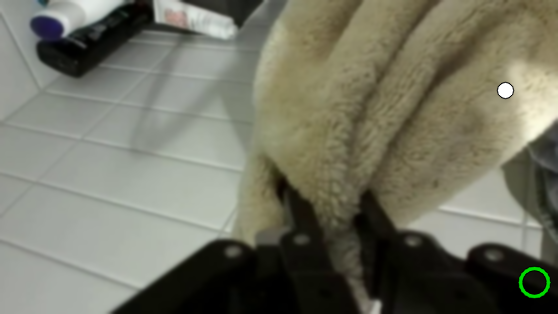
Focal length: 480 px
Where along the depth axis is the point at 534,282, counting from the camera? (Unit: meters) 0.113m.
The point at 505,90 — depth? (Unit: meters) 0.158m.
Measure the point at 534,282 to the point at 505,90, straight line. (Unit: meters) 0.069m.
